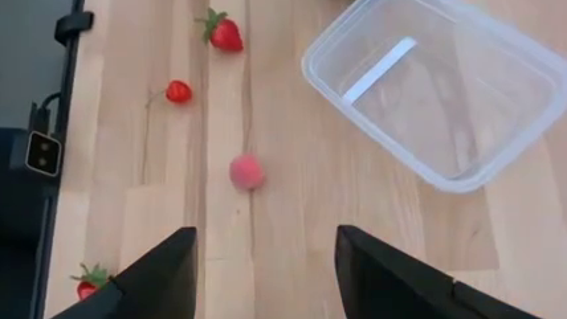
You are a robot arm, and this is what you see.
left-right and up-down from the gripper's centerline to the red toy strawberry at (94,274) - Left 138 millimetres / down 187 millimetres
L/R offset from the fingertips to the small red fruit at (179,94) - Left 57 millimetres
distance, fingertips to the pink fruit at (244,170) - 278 millimetres
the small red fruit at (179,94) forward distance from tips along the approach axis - 347 millimetres
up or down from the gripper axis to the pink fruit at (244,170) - Down
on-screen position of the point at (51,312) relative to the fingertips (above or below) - Below
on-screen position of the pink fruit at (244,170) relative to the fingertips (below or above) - Above
